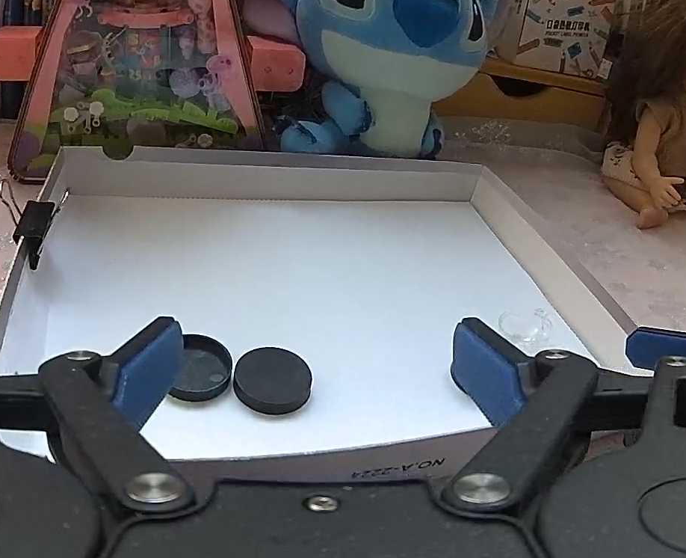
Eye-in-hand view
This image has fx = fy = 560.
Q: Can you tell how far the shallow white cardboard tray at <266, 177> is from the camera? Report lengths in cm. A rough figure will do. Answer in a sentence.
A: From the viewpoint of this photo, the shallow white cardboard tray at <266, 177> is 36 centimeters away.
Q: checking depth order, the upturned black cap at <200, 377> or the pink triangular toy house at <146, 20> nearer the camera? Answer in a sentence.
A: Between the upturned black cap at <200, 377> and the pink triangular toy house at <146, 20>, the one more in the foreground is the upturned black cap.
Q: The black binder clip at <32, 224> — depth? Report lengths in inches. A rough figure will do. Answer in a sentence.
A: Along the camera's viewing axis, the black binder clip at <32, 224> is 10 inches out.
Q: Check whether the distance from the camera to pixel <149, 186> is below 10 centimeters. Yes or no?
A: no
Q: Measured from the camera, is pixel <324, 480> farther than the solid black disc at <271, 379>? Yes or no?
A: no
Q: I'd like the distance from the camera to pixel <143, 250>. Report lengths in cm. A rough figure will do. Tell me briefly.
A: The z-distance from the camera to pixel <143, 250> is 30 centimeters.
